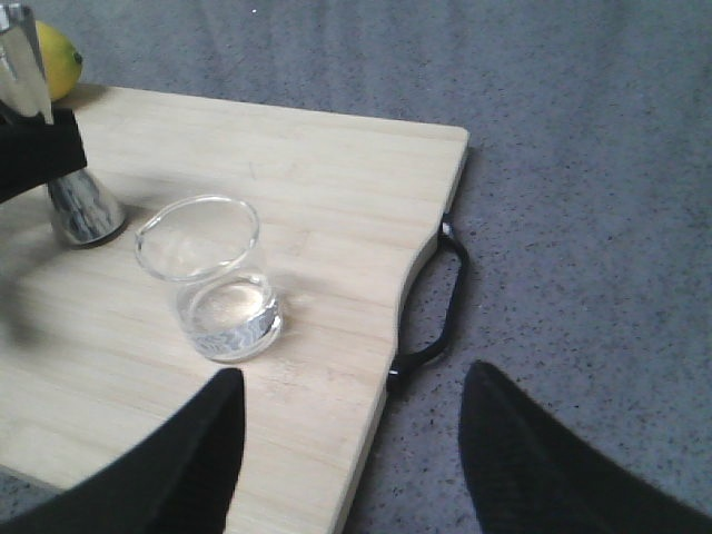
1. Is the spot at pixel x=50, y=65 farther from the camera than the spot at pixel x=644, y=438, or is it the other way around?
spot at pixel x=50, y=65
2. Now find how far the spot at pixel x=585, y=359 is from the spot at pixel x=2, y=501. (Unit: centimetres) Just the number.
25.6
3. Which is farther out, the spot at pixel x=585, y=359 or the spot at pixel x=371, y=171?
spot at pixel x=371, y=171
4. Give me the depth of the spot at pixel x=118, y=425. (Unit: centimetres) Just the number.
22.7
